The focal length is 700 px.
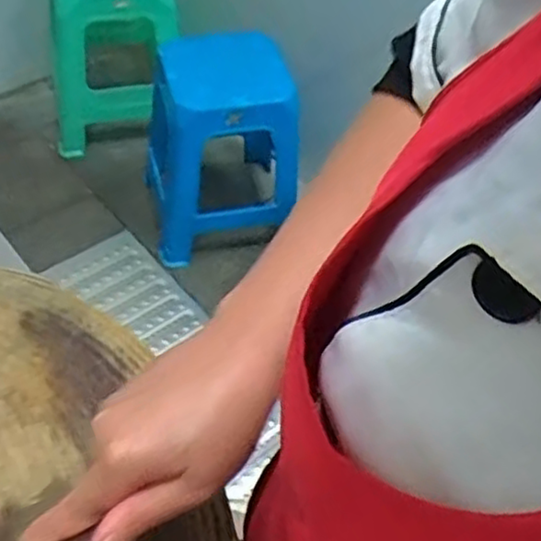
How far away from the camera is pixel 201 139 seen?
4.885 feet

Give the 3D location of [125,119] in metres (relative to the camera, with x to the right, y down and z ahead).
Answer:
(-0.425, -0.444, 2.004)

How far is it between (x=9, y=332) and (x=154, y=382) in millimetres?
188

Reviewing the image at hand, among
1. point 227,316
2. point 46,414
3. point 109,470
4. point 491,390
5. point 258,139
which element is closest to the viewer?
point 491,390

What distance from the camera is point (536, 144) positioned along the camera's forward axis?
0.211m

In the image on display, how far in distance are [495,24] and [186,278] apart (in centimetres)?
151.1

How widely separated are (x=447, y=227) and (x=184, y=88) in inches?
52.36

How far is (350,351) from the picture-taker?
0.228 m

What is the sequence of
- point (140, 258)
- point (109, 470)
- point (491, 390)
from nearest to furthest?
point (491, 390) < point (109, 470) < point (140, 258)

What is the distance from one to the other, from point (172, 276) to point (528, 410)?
62.56 inches

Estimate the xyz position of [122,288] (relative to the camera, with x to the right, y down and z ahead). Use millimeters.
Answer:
(-365, 44, 1708)

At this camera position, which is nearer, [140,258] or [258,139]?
[140,258]

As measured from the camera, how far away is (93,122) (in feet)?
6.451

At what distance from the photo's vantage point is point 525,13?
0.835 ft

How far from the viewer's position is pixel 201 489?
13.21 inches

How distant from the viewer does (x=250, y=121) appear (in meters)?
1.531

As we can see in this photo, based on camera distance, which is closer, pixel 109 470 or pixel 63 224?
pixel 109 470

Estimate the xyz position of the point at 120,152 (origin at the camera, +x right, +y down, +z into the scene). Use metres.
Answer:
(-0.441, -0.349, 2.022)

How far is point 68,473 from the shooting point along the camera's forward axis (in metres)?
0.434

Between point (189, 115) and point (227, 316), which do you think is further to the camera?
point (189, 115)

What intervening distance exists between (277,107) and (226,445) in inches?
51.52

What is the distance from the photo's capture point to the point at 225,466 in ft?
1.109

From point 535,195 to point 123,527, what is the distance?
0.240 metres
